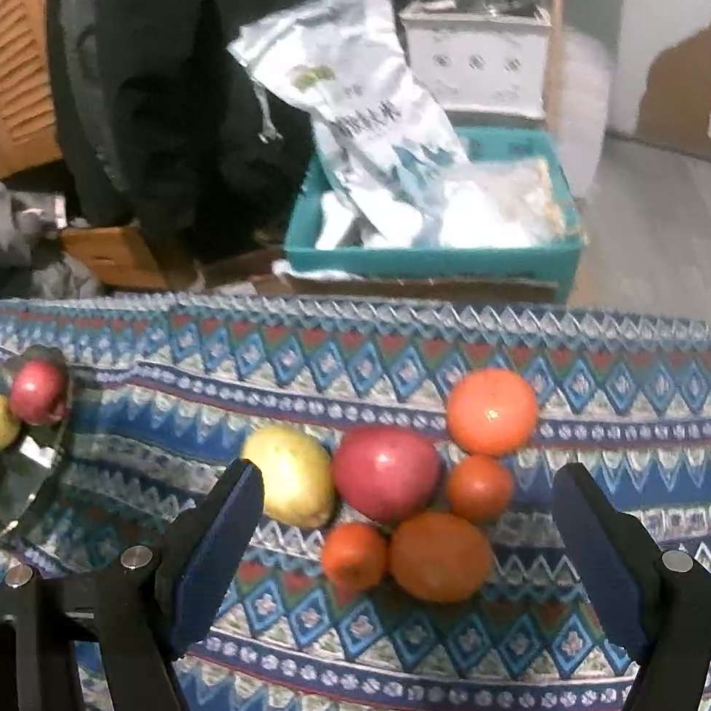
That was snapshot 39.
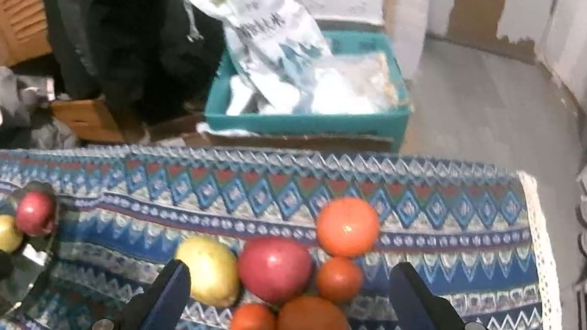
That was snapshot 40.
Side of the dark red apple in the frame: left.
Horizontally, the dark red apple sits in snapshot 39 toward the left.
